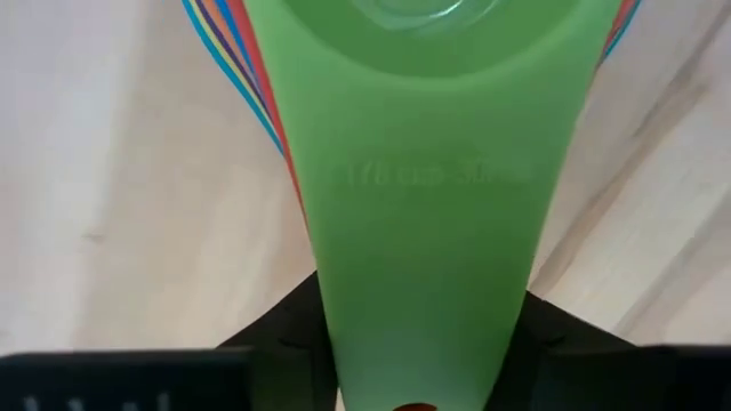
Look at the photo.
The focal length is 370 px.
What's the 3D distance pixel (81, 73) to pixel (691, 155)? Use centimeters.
23.6 cm.
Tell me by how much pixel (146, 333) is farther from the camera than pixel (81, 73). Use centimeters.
4.0 cm.
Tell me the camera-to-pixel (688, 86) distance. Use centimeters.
13.3 cm.
